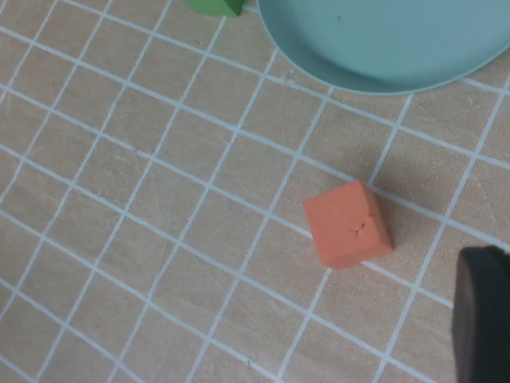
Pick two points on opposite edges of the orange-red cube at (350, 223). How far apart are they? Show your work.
True size ≈ 3.7 cm
Edges: (313, 237), (380, 214)
Apparent size = sqrt((380 - 313)^2 + (237 - 214)^2) = 71 px
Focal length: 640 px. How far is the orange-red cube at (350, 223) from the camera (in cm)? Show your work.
Depth = focal length * true size / apparent size = 640 * 3.7 / 71 = 33.4 cm
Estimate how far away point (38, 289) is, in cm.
42.4
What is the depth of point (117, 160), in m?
0.433
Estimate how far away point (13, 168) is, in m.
0.461
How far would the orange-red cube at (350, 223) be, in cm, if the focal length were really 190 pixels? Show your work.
Depth = focal length * true size / apparent size = 190 * 3.7 / 71 = 9.9 cm
